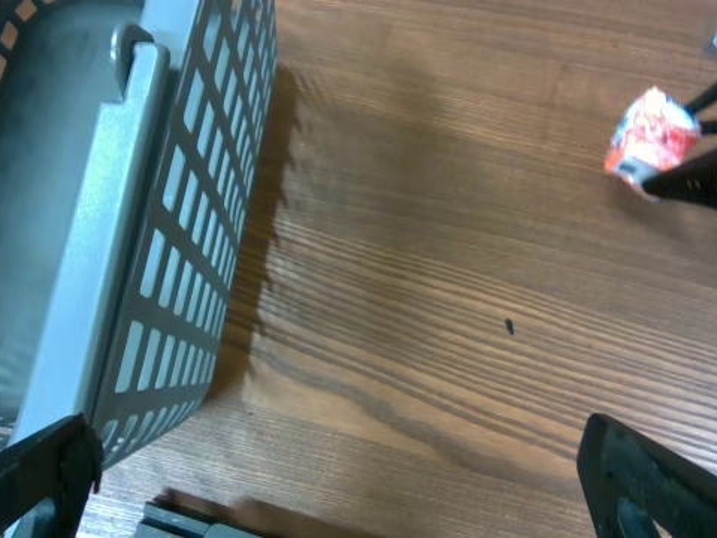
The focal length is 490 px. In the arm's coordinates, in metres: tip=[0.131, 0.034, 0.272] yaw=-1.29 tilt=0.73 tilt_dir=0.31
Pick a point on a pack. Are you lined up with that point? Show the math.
Pack: at (652, 136)
Where the gripper would land, going straight down: (346, 415)
Error right in the picture: about 0.225 m
Error up in the picture: about 0.198 m
Picture right, in the arm's axes = (cos(yaw), sin(yaw)) = (cos(-1.29), sin(-1.29)) = (0.277, -0.961)
Picture up, in the arm's axes = (-sin(yaw), cos(yaw)) = (0.961, 0.277)
Move = error right * picture right + error up * picture up = 0.225 * (0.277, -0.961) + 0.198 * (0.961, 0.277) = (0.253, -0.161) m
Target = tip + move = (0.131, 0.034) + (0.253, -0.161) = (0.384, -0.127) m
Distance to move = sqrt(0.253^2 + (-0.161)^2) = 0.300 m
Lined up (within 0.02 m)? 0.300 >= 0.02, so no
